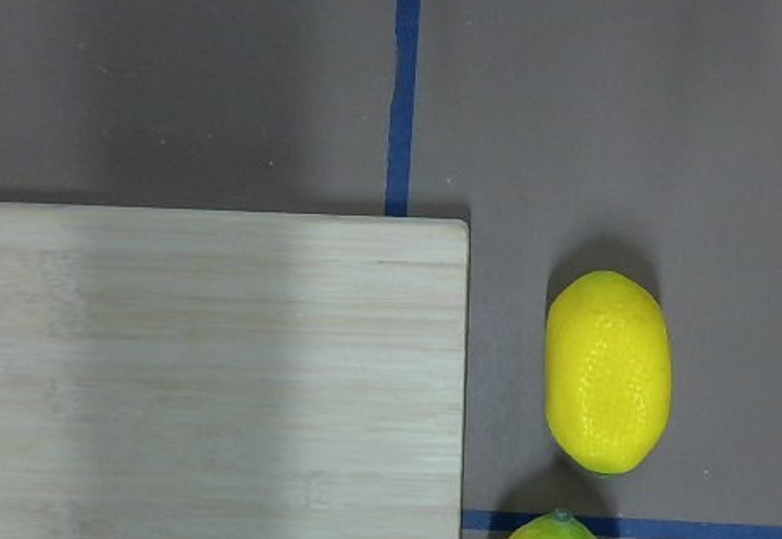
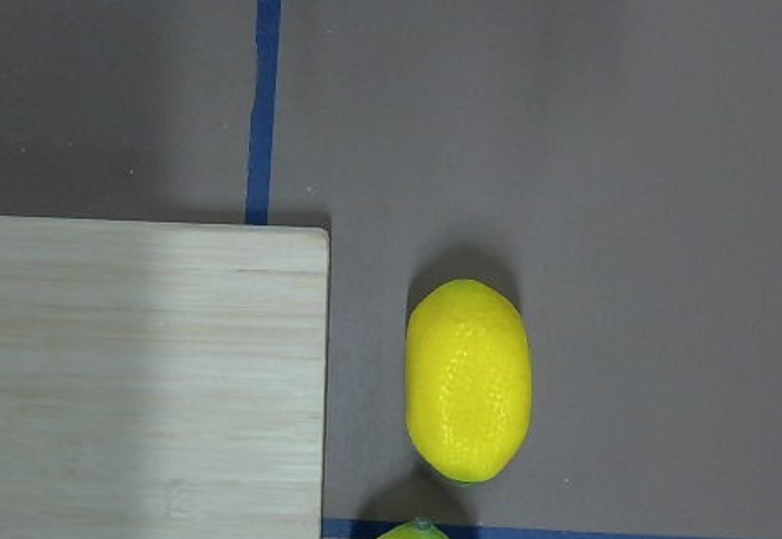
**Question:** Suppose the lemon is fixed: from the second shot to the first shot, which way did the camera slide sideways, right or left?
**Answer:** left

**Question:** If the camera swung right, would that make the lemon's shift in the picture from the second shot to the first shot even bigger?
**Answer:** no

